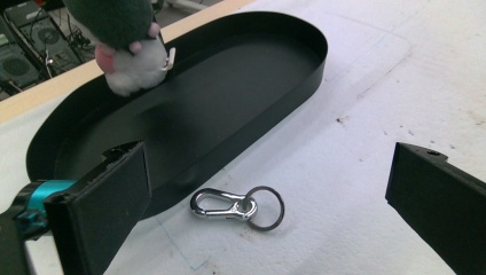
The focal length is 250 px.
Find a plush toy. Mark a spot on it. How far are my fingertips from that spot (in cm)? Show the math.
Where the fingertips would meet: at (264, 153), depth ≈ 11.4 cm
Plush toy: at (115, 21), depth ≈ 17.8 cm
Ahead = object depth - fingertip depth = 17.8 - 11.4 = 6.4 cm
Right of the fingertips ≈ -10.2 cm
Down from the fingertips ≈ -9.1 cm
Straight-line distance = √(ahead² + right² + down²) = √(6.4² + (-10.2)² + (-9.1)²) = 15.1 cm
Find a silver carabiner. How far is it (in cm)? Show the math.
Location: (242, 210)
Edges: (190, 201), (257, 206)
Apparent size = √((257 - 190)² + (206 - 201)²) = 67 px
Actual size ≈ 4.8 cm
Distance = focal length · actual size / apparent size = 250 · 4.8 / 67 = 17.9 cm
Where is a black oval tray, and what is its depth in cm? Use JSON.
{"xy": [245, 75], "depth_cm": 27.8}
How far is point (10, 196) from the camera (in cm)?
20.6
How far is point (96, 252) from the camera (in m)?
0.060
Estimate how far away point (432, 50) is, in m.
0.279
